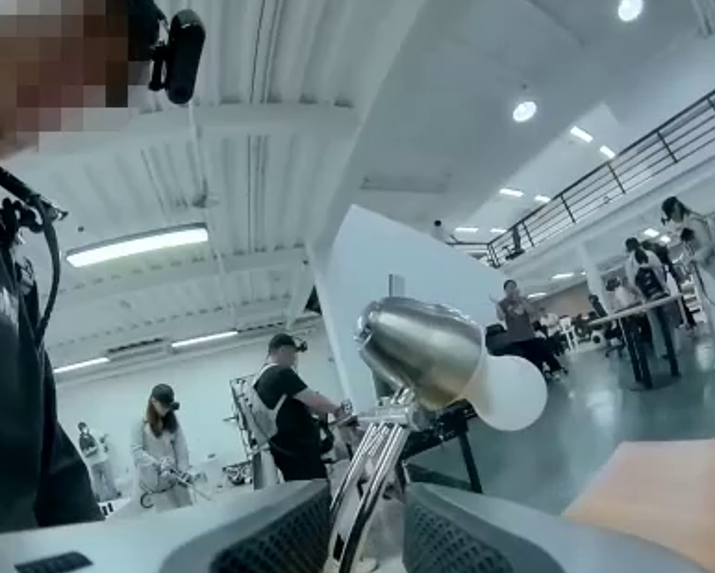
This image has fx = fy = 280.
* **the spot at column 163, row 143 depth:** 1679 mm
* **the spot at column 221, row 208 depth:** 2488 mm
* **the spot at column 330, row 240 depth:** 3195 mm
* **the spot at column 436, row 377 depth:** 121 mm
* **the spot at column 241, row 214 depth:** 2661 mm
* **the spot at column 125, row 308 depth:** 3363 mm
